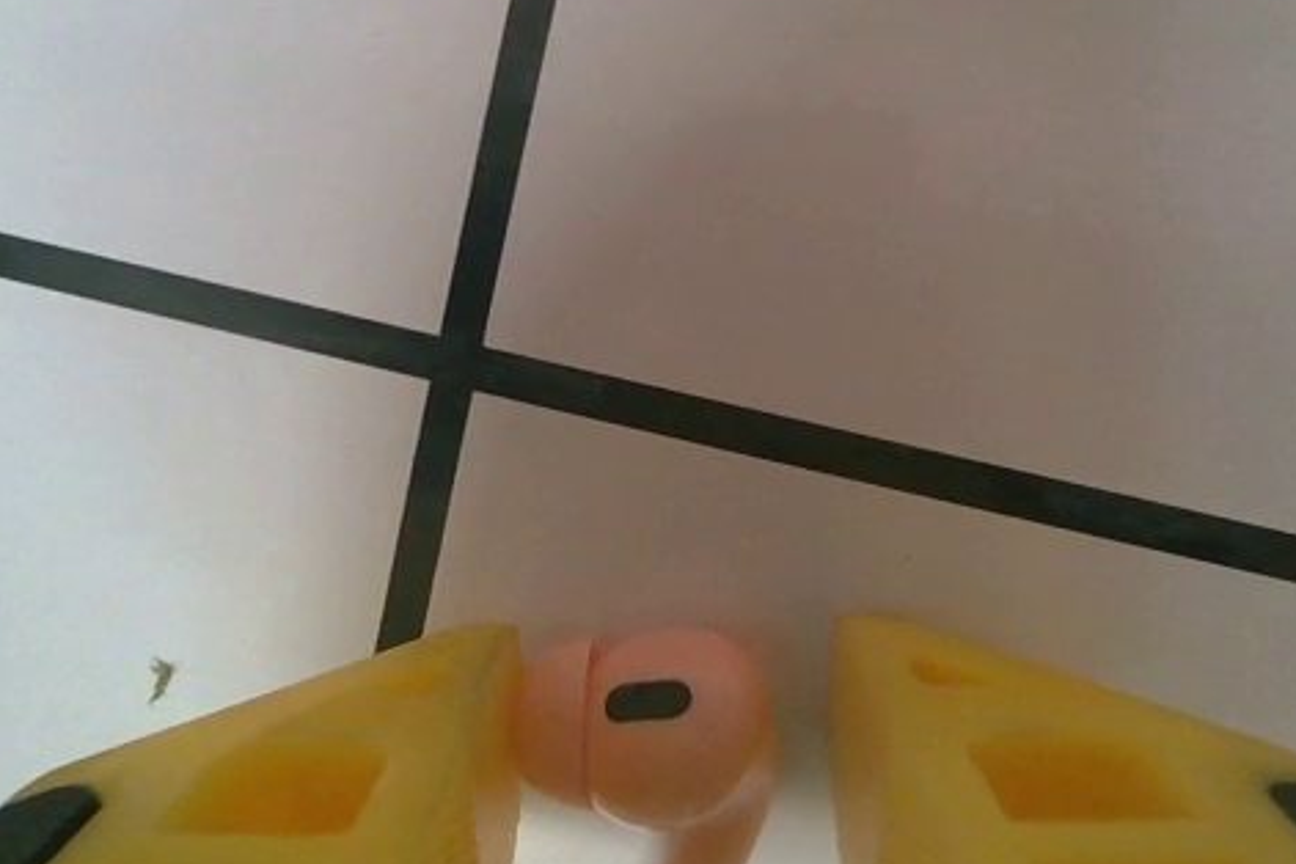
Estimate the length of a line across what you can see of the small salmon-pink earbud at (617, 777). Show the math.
Actual size ≈ 2.0 cm
Edges: (526, 777), (771, 777)
Size in the image = 771 - 526 = 245 px
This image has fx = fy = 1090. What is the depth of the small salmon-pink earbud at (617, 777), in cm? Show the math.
Distance = focal length × actual size / size in the image = 1090 × 2.0 / 245 = 8.9 cm
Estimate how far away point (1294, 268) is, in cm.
9.0
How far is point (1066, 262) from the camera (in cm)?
9.1
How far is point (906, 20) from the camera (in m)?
0.091
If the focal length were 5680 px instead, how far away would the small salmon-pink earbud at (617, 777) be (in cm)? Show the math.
Distance = focal length × actual size / size in the image = 5680 × 2.0 / 245 = 46.4 cm
